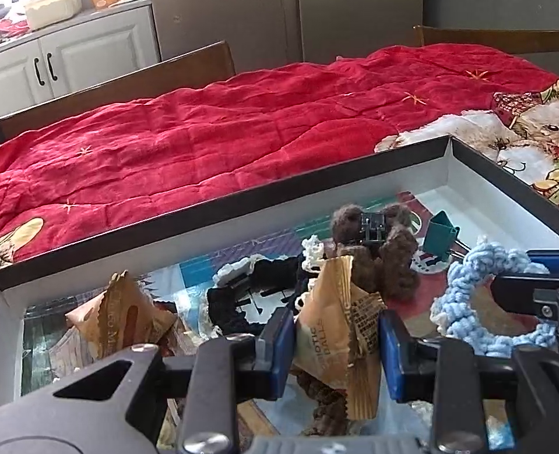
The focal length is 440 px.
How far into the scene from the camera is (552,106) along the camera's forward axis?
0.394m

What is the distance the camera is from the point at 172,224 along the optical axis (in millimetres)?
250

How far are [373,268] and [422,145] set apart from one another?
0.119 m

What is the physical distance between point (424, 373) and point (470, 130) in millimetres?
315

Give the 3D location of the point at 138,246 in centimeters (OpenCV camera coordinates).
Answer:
(-8.4, 1.2, 24.7)

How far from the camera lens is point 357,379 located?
5.50 inches

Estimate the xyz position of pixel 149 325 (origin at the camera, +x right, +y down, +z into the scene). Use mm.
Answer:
(-62, 46, 195)

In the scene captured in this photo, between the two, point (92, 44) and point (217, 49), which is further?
point (92, 44)

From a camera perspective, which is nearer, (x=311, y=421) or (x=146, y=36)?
(x=311, y=421)

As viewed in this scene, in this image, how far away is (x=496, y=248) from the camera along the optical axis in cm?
18.2

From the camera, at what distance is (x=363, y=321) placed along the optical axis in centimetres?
14.2

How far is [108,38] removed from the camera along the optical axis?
146.1cm

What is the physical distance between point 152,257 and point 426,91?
34.7 centimetres

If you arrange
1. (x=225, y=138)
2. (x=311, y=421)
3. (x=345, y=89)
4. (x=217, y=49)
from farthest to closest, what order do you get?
(x=217, y=49) → (x=345, y=89) → (x=225, y=138) → (x=311, y=421)

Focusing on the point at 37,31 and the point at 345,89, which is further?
the point at 37,31

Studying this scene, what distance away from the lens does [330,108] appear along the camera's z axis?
1.410ft

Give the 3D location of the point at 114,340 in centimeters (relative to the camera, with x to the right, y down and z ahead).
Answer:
(-7.5, 5.1, 18.0)

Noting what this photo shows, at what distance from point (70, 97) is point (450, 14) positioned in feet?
4.170

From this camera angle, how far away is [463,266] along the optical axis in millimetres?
186

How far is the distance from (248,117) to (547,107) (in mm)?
320

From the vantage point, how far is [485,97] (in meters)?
0.415

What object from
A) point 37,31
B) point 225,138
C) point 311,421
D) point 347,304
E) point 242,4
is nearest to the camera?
point 347,304

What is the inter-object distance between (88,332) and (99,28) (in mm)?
1603
